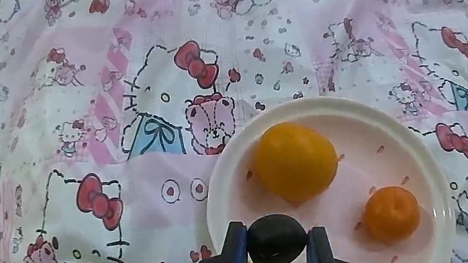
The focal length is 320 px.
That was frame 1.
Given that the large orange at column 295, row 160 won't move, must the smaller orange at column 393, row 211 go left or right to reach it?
left
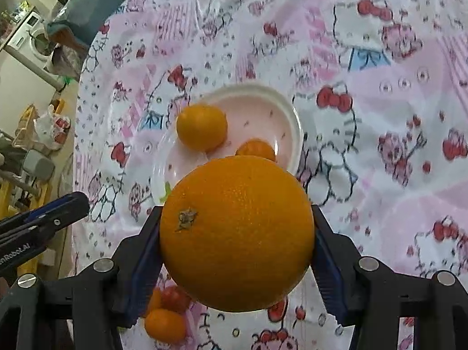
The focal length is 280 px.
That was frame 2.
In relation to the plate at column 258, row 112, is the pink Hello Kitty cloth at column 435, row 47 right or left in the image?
right
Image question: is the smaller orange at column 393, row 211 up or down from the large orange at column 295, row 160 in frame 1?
down
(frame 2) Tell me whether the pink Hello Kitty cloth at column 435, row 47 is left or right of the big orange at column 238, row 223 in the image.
right
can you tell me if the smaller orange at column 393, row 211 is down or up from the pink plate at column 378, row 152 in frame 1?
down
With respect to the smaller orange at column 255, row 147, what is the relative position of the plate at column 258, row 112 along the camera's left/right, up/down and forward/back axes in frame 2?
0.7 centimetres right, 4.2 centimetres up, 5.6 centimetres forward
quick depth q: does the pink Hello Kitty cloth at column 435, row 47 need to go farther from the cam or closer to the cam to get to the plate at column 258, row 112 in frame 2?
farther
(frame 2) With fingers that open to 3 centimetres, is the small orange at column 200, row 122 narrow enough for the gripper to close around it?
no
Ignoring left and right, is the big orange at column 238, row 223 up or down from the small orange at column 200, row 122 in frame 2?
down
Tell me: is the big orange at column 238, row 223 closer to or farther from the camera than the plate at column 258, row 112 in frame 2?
closer
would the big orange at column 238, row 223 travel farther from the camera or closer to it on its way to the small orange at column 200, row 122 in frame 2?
farther
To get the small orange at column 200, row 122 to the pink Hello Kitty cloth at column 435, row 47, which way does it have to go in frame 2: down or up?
up
